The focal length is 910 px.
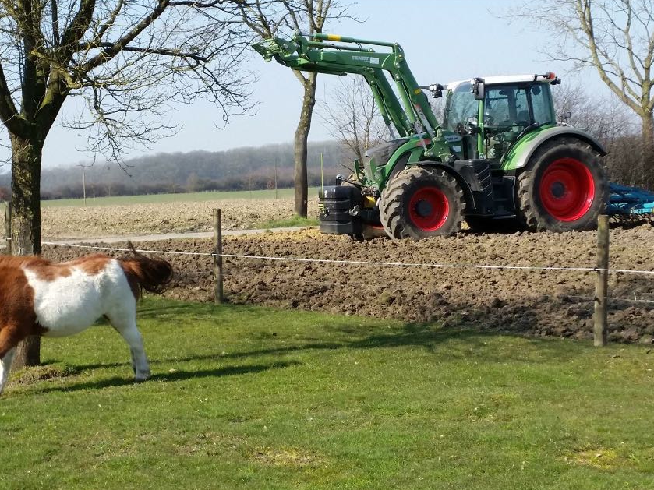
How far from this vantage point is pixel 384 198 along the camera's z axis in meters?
18.5

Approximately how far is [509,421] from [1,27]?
20.1 ft

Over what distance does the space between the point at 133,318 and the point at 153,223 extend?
83.2ft

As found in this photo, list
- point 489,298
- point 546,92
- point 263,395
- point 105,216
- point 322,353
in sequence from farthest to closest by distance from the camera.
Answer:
point 105,216 → point 546,92 → point 489,298 → point 322,353 → point 263,395

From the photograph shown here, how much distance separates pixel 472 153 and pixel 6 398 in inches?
514

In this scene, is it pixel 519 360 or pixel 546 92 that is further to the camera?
pixel 546 92

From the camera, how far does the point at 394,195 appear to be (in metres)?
18.3

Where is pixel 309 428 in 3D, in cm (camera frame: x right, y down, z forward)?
(-14, 145, 724)

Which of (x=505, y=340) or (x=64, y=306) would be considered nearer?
(x=64, y=306)

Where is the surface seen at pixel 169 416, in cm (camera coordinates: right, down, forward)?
(-132, 143, 763)

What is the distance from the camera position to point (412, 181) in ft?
60.5

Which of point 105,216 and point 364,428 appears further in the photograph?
point 105,216

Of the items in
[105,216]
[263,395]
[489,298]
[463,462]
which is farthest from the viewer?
[105,216]

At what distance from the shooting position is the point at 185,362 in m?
10.0

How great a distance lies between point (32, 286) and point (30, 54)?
2.30 meters

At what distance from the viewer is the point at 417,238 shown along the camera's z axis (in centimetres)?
1838

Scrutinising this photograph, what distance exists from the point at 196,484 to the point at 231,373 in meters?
3.46

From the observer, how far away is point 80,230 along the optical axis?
32.3m

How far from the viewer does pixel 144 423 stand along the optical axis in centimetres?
741

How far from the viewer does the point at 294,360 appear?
10.0m

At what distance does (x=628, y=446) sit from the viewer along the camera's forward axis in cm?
663

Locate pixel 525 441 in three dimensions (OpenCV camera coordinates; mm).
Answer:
(1470, 1453, 6778)

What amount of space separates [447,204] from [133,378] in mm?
10730
